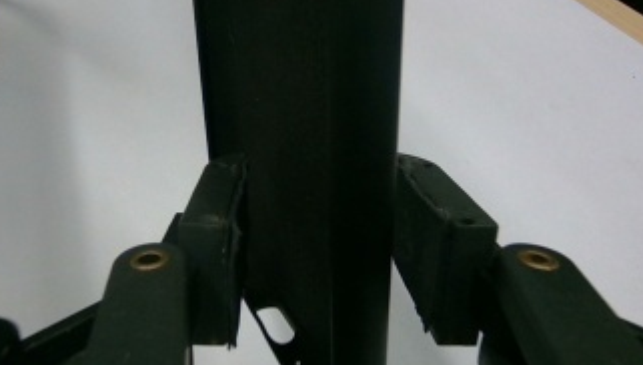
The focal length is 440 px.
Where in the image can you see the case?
(299,103)

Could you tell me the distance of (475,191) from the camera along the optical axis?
0.826 feet

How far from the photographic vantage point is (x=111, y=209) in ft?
0.678

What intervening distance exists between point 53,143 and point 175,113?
69 millimetres

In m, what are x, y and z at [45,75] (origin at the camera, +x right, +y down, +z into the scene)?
(-0.176, -0.068, 0.258)

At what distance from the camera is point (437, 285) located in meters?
0.079

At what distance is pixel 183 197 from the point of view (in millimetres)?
218

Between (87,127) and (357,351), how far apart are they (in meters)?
0.209

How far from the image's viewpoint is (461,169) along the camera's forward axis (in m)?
0.261

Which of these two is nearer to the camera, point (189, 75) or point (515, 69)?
point (189, 75)

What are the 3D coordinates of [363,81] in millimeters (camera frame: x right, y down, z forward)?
(6, -14, 62)

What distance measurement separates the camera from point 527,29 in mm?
379

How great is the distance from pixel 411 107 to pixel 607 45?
21.2 cm

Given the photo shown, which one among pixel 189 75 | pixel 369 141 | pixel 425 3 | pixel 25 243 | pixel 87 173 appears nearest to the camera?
pixel 369 141

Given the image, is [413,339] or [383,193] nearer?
[383,193]

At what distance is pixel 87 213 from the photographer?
0.665ft

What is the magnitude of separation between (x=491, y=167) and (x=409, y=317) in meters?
0.115

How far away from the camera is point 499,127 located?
29.1 cm
